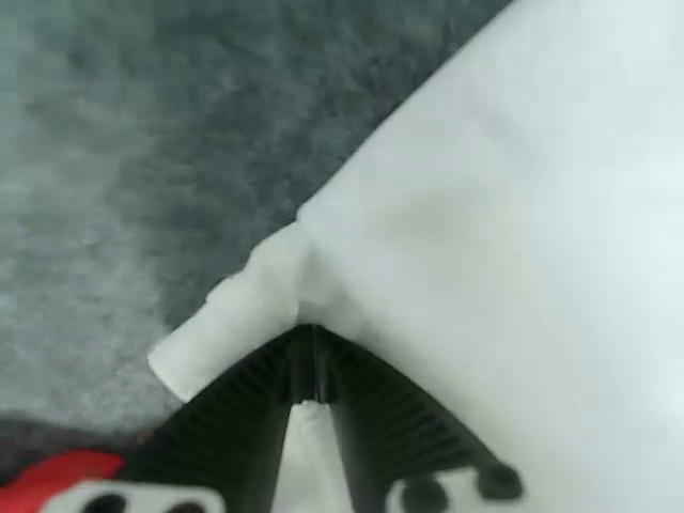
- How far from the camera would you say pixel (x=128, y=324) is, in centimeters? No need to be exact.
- Approximately 12 centimeters.
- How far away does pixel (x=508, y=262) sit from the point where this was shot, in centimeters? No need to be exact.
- Its depth is about 11 centimeters.
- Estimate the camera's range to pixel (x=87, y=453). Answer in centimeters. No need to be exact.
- Maybe 14 centimeters.
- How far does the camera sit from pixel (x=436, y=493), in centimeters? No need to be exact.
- About 7 centimeters.
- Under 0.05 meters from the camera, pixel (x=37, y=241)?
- no
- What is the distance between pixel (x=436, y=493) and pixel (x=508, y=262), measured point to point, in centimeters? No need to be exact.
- Just about 6 centimeters.
